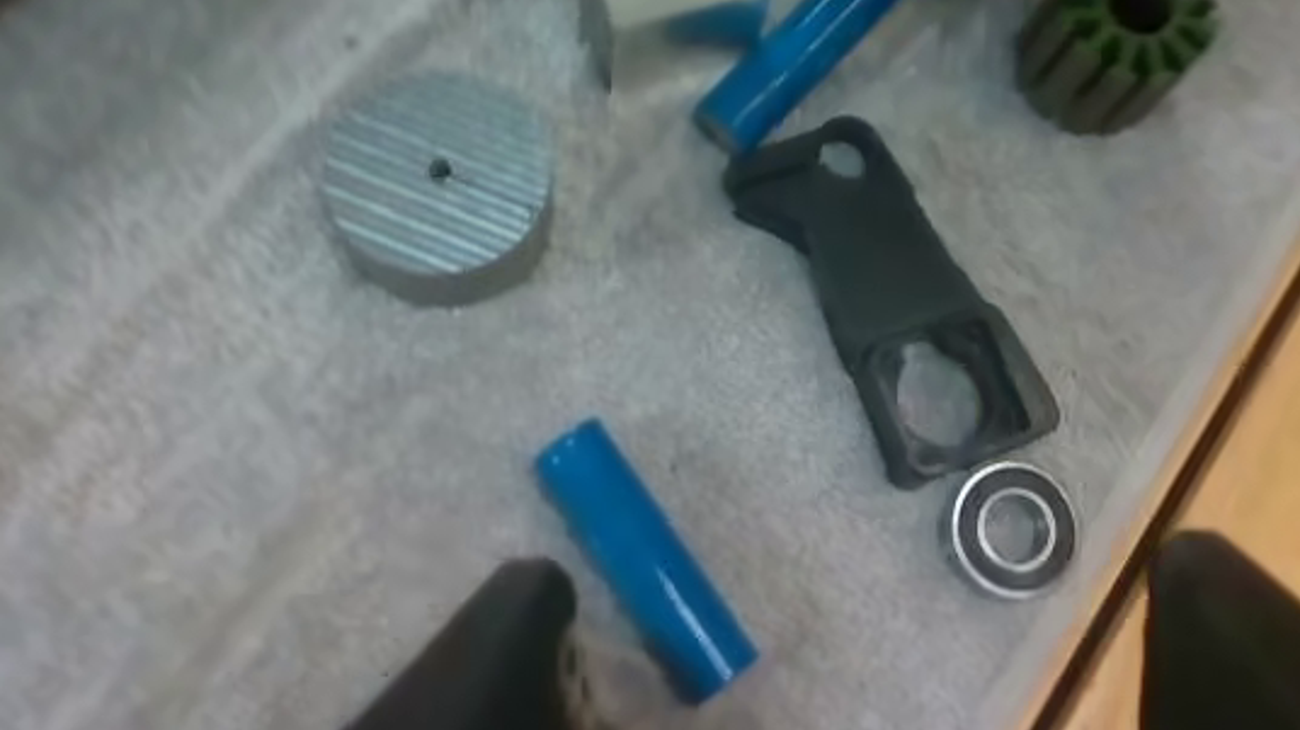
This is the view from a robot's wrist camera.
**If this photo were mirrored by mistake, on which side of the ridged metal disc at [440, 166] would the black bracket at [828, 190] appear, left or right?**
Left

**If a person described the black bracket as being to the left of the ridged metal disc here, did they make an error?**
Yes

